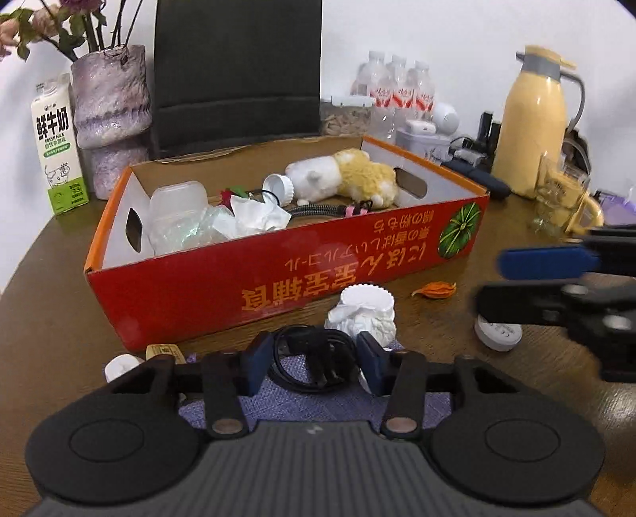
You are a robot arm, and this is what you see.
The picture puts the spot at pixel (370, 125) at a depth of 19.1 inches.
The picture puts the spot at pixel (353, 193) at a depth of 13.4 inches.
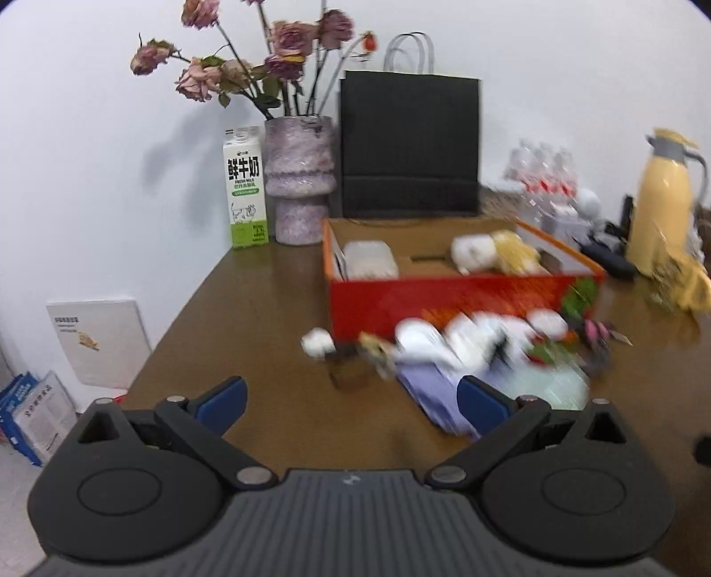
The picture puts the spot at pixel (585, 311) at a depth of 13.1 inches.
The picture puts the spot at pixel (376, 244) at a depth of 18.4 inches.
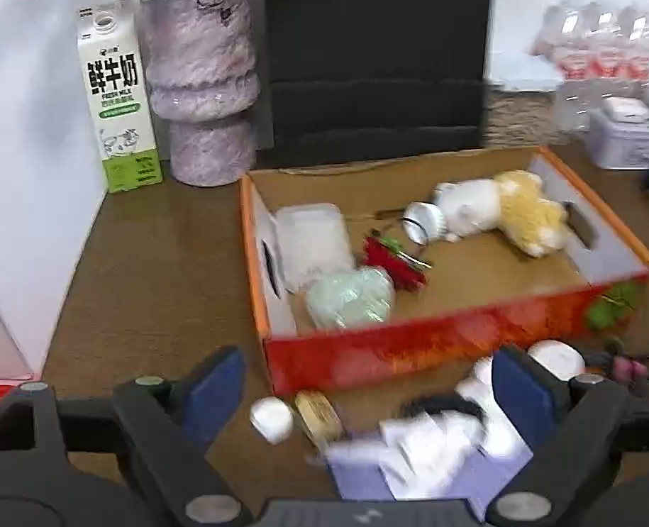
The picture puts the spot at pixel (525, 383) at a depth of 4.6 inches.
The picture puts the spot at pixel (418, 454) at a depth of 12.6 inches.
